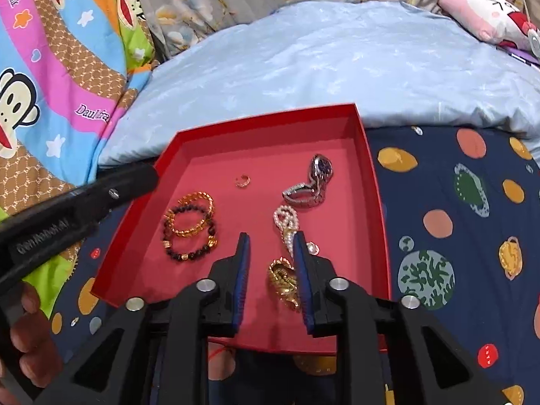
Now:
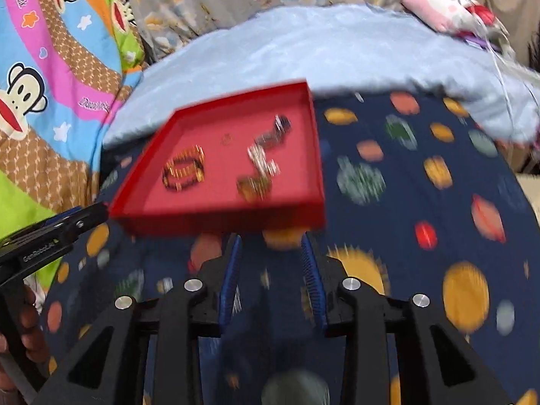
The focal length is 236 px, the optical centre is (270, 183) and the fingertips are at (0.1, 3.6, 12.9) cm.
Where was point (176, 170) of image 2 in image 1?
[177, 227]
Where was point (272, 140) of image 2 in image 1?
[307, 190]
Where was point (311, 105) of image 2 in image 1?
[364, 144]
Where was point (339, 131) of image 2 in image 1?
[396, 181]
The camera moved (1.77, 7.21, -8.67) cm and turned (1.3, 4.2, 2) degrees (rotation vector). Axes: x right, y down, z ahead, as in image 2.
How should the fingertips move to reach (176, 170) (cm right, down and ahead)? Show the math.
In image 1: (177, 227)
Lens distortion: small
Corrected for the turn = (177, 227) rotated by (-1.3, -4.2, -2) degrees = (158, 238)
Parallax in y = 238 - 170 = 68 px
Pixels from centre = 238 - 183 = 55 px
Depth = (focal length × move down - pixels from centre × move ahead) / parallax = (236 × 7.21 - 55 × (-8.67)) / 68 = (1701.56 - (-476.85)) / 68 = 2178.41 / 68 = 32.0 cm
Right of the camera ≈ -13.6 cm
Down from the camera ≈ -1.8 cm
Offset = (right, down, depth) - fingertips = (-13.6, -1.8, 32.0) - (0.1, 3.6, 12.9) = (-13.7, -5.4, 19.1) cm
Is that point where the fingertips would close? no
